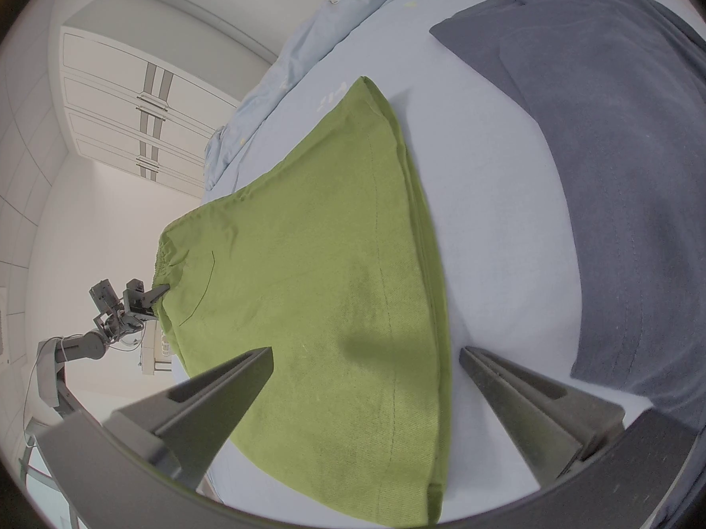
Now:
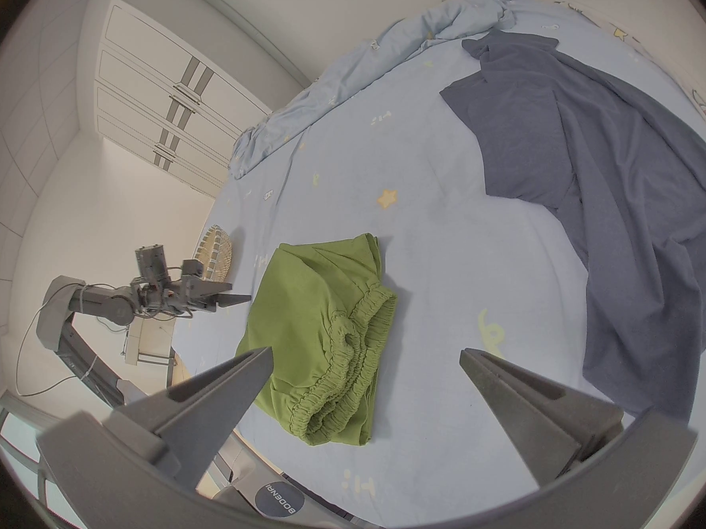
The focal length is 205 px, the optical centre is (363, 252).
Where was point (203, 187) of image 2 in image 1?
[194, 192]
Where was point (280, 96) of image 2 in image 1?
[252, 85]
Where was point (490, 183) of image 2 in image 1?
[593, 344]
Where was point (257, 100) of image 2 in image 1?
[225, 95]
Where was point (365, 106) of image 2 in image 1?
[318, 81]
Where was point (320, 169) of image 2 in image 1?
hidden
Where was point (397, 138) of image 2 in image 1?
hidden
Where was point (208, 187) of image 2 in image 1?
[199, 192]
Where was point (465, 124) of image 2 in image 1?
[500, 89]
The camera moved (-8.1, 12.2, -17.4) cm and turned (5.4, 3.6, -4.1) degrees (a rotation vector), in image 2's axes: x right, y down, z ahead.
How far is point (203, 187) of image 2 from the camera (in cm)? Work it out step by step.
In image 1: (194, 192)
Lens distortion: too large to triangulate
Depth ≈ 187.8 cm
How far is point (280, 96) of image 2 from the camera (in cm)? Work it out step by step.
In image 1: (252, 85)
Lens distortion: too large to triangulate
Depth ≈ 116.2 cm
